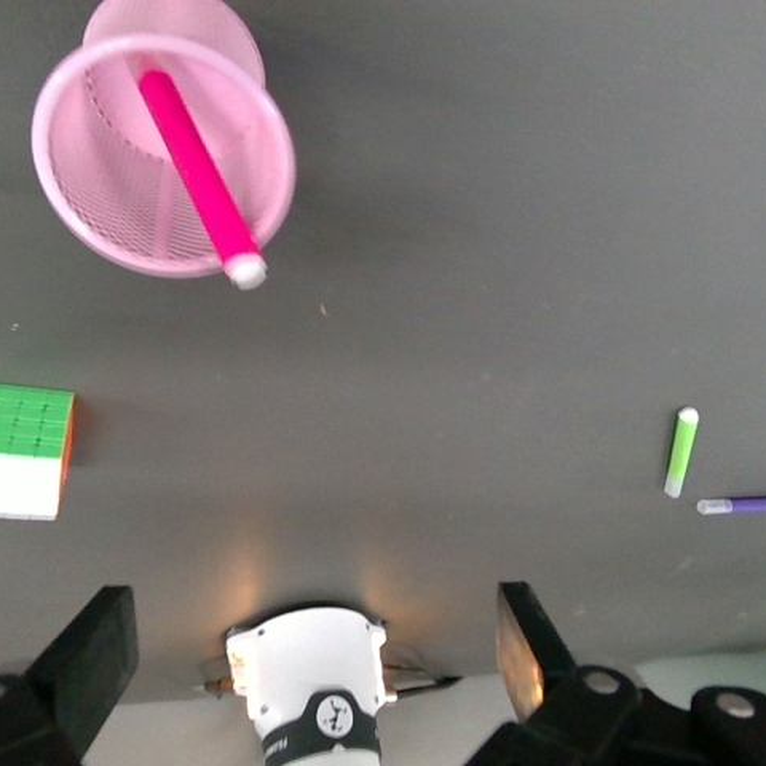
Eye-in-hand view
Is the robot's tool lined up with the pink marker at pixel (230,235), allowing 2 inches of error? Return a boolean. false
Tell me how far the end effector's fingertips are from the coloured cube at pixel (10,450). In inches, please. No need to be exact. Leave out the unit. 11
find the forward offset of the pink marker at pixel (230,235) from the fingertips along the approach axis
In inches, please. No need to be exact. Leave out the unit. 3
